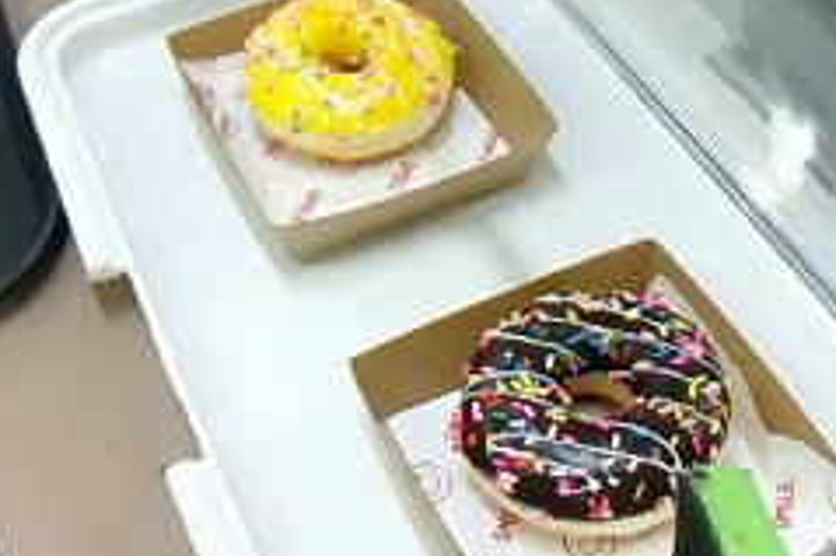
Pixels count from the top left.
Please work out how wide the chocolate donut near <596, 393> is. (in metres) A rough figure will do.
0.09 m
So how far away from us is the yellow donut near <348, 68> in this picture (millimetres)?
568 mm
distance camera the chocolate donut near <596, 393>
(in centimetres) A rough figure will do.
41 cm
